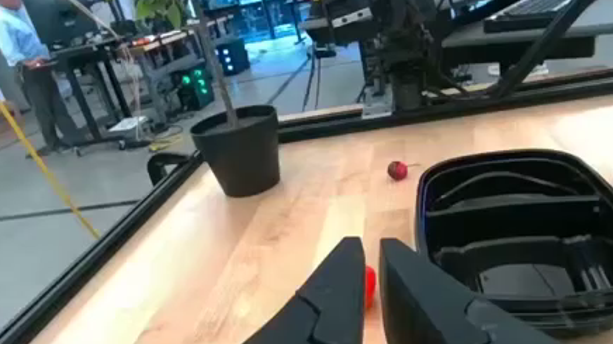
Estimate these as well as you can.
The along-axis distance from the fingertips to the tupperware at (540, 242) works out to 250 mm.
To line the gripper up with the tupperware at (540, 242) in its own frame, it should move 166 mm right and 125 mm down.
